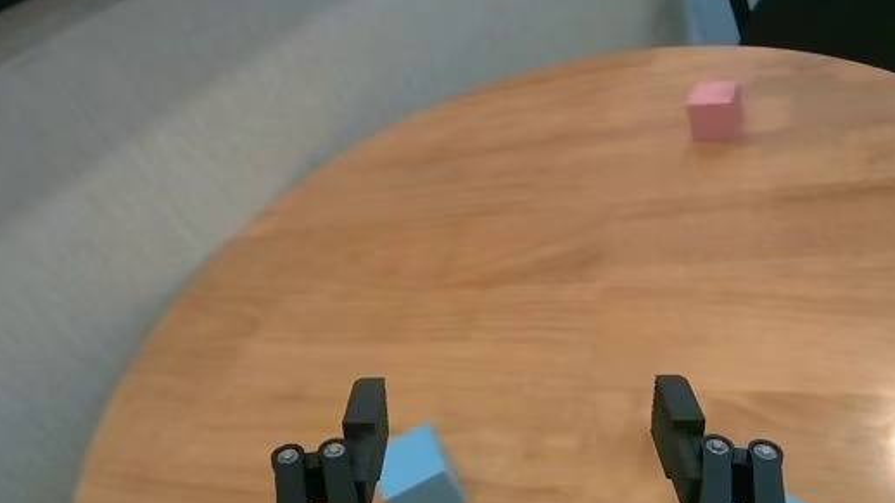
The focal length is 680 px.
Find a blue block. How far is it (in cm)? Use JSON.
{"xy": [418, 486], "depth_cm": 29.3}
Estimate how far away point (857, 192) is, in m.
0.386
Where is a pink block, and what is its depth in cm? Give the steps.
Pixel: (714, 101)
Edge pixels: (715, 82), (715, 140)
Apparent size = 140 - 82 = 58 px
Real size ≈ 4.1 cm
Depth = focal length · real size / apparent size = 680 · 4.1 / 58 = 48.1 cm
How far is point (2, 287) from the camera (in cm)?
46.3
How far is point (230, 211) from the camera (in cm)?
60.2
